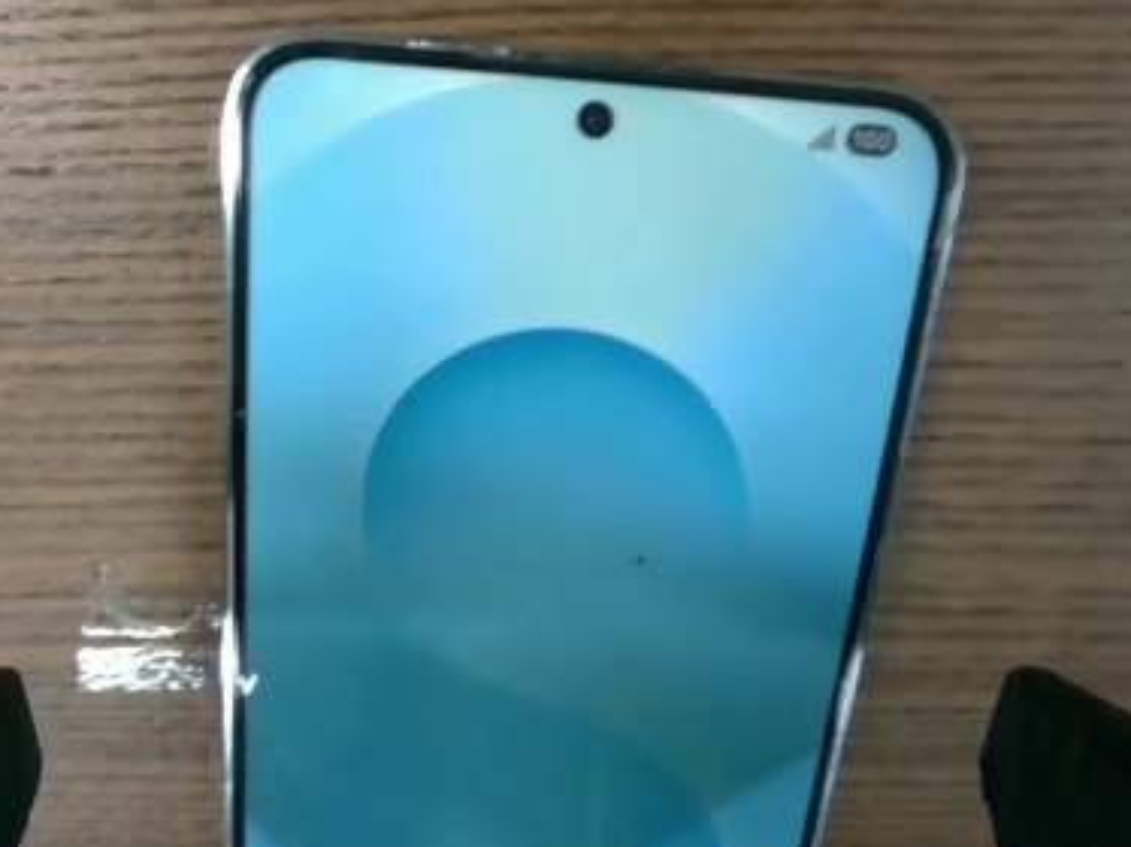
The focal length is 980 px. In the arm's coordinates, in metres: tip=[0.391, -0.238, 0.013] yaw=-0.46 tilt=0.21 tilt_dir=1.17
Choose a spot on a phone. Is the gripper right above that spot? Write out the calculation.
Phone: at (588, 264)
Spot straight below the gripper: (513, 627)
Gap right in the picture ≈ 0.007 m
Gap up in the picture ≈ 0.042 m
Picture right, in the arm's axes = (cos(yaw), sin(yaw)) = (cos(-0.46), sin(-0.46)) = (0.896, -0.444)
Picture up, in the arm's axes = (-sin(yaw), cos(yaw)) = (0.444, 0.896)
Move = gap right × picture right + gap up × picture up = 0.007 × (0.896, -0.444) + 0.042 × (0.444, 0.896) = (0.025, 0.035) m
New position = tip + move = (0.391, -0.238) + (0.025, 0.035) = (0.416, -0.203) m
Distance to move = √(0.025² + 0.035²) = 0.043 m
Lined up (within 0.02 m)? 0.043 ≥ 0.02, so no
